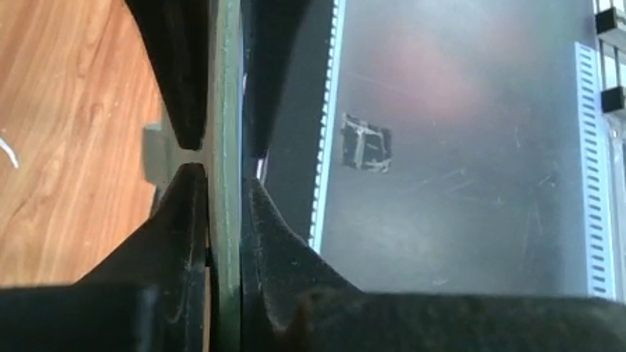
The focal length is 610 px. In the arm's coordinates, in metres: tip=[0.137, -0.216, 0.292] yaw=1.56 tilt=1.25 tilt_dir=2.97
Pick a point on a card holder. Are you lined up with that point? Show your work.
Card holder: at (227, 91)
Spot straight below the gripper: (50, 267)
Gap right in the picture ≈ -0.022 m (measured in the arm's xy plane; from this camera angle, the point appears right of the landing spot)
Gap up in the picture ≈ 0.005 m
Picture right, in the arm's axes = (cos(yaw), sin(yaw)) = (cos(1.56), sin(1.56)) = (0.011, 1.000)
Picture up, in the arm's axes = (-sin(yaw), cos(yaw)) = (-1.000, 0.011)
Move = gap right × picture right + gap up × picture up = -0.022 × (0.011, 1.000) + 0.005 × (-1.000, 0.011) = (-0.005, -0.022) m
Goal = tip + move = (0.137, -0.216) + (-0.005, -0.022) = (0.132, -0.238) m
Distance to move = √((-0.005)² + (-0.022)²) = 0.023 m
Lined up (within 0.02 m)? 0.023 ≥ 0.02, so no
